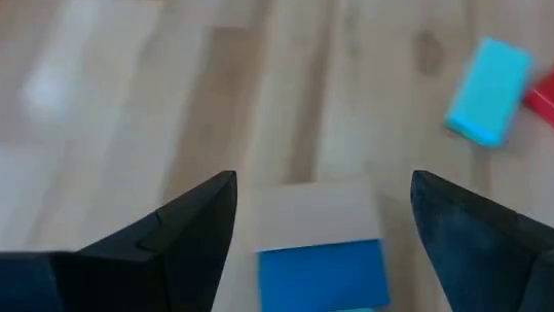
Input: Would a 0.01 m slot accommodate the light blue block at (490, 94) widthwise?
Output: No
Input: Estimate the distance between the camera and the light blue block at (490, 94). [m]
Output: Approximately 0.188 m
